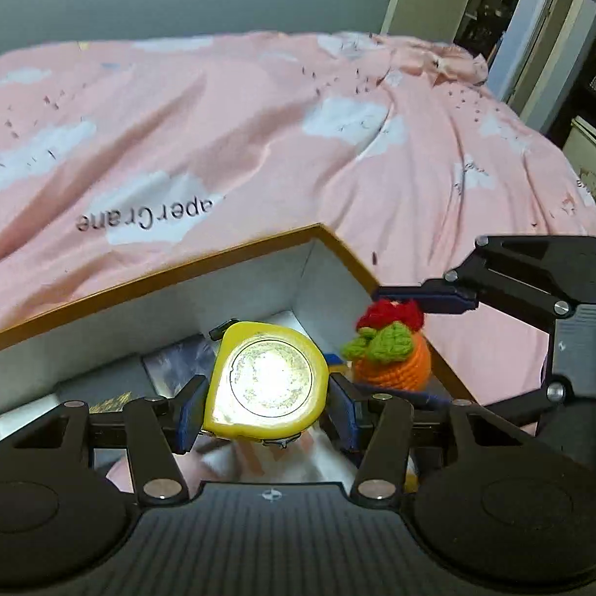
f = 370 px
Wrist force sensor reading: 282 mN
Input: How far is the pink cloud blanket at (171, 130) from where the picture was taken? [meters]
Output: 0.397
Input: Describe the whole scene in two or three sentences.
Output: A black gripper holds a tape measure over an open box with assorted items inside. A knitted or crocheted ornament is near the box's corner, beside another black mechanical arm. A rumpled pink blanket with a cloud pattern lies behind the box.
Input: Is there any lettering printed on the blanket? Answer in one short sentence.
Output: Yes, there is lettering printed on the blanket.
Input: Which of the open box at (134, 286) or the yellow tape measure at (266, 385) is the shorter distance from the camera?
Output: yellow tape measure
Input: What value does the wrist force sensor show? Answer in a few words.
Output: 282 mN
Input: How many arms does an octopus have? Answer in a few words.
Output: Eight arms
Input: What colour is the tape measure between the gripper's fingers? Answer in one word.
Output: Yellow
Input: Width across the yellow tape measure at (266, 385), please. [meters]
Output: 0.045
